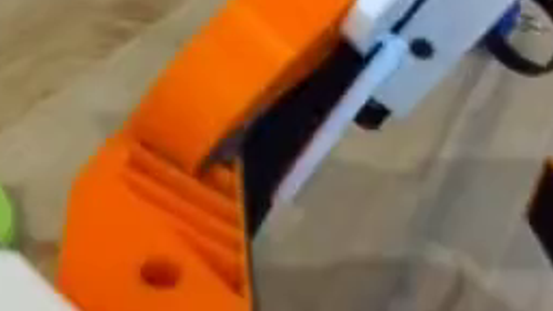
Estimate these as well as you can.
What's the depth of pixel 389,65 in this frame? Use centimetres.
It's 24.2 centimetres away.

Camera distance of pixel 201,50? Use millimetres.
That's 163 millimetres.

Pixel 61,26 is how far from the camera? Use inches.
Close to 22.0 inches.

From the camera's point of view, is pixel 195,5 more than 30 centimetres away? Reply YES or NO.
YES.

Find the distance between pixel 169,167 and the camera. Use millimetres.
The depth is 161 millimetres.

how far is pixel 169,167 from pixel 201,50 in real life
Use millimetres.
Approximately 25 millimetres.

